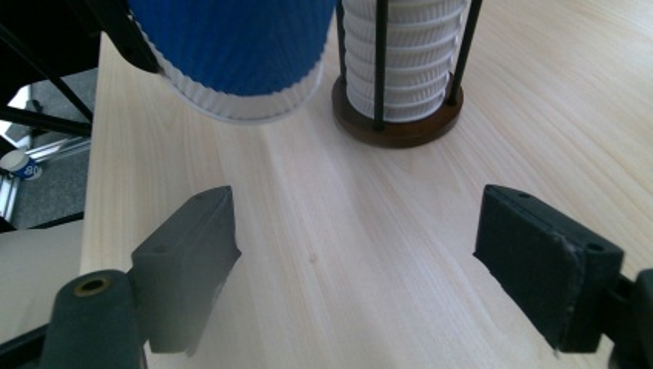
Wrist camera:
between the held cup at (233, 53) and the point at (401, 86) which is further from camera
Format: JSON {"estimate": "point at (401, 86)"}
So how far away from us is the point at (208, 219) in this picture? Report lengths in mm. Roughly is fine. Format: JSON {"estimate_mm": 79}
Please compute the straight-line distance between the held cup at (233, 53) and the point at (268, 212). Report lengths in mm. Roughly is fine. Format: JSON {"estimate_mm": 153}
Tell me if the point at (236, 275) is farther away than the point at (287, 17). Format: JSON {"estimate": true}
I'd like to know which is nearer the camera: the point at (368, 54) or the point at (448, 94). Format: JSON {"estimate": "point at (368, 54)"}
